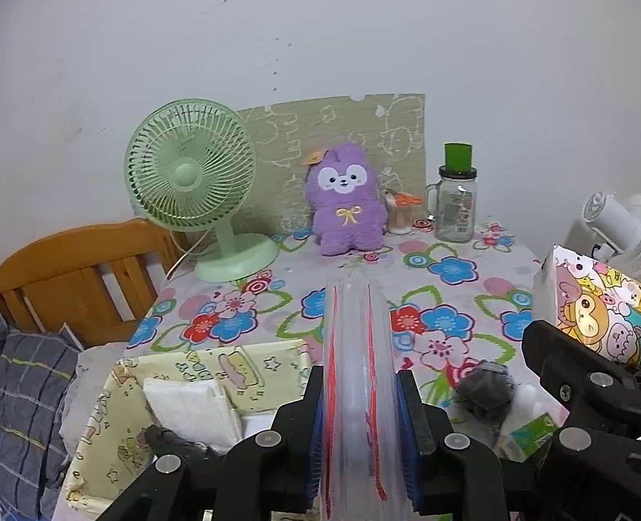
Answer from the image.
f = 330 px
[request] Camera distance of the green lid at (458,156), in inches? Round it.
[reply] About 21 in from the camera.
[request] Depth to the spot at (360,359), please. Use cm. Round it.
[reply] I'd say 10 cm.
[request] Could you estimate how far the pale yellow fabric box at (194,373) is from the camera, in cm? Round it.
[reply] Maybe 27 cm.
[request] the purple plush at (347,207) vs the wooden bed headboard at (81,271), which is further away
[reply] I think the wooden bed headboard.
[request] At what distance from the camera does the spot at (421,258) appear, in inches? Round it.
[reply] Roughly 22 in from the viewpoint.
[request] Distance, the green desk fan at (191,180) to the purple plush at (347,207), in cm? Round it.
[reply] roughly 27 cm
